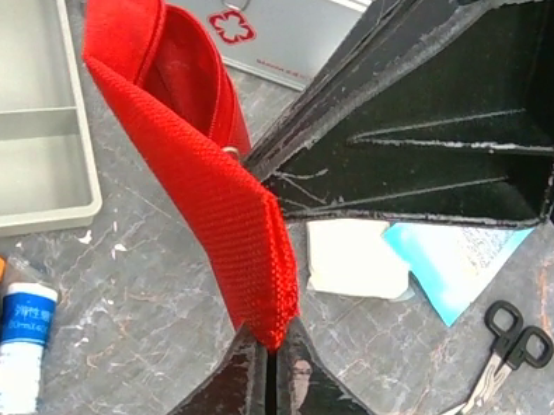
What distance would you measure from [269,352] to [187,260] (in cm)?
34.6

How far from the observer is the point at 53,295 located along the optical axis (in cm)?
40.3

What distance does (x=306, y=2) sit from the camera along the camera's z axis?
45.9cm

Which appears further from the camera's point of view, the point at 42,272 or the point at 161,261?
the point at 161,261

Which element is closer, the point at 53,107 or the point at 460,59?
the point at 460,59

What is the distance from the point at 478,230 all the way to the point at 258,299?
0.423 meters

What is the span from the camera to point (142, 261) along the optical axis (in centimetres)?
44.7

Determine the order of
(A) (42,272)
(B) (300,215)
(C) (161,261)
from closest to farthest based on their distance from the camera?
1. (B) (300,215)
2. (A) (42,272)
3. (C) (161,261)

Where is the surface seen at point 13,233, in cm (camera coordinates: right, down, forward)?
(-18.3, 1.8, 42.0)

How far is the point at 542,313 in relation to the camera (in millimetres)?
514

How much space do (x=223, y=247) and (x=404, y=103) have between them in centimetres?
5.4

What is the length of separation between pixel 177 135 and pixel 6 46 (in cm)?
42.0

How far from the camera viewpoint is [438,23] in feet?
0.418

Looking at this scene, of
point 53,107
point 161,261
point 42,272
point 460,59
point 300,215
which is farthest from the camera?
point 53,107

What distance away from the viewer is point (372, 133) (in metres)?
0.149

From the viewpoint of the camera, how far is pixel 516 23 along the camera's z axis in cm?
13.4

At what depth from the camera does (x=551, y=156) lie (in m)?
0.143

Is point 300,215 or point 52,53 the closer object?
point 300,215

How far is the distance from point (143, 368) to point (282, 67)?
275 millimetres

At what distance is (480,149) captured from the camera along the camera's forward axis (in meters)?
0.148

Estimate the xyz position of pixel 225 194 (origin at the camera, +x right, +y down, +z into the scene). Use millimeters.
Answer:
(-11, -3, 130)

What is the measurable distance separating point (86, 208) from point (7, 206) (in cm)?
6.7

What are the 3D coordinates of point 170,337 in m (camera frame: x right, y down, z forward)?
(-0.076, 0.093, 0.428)
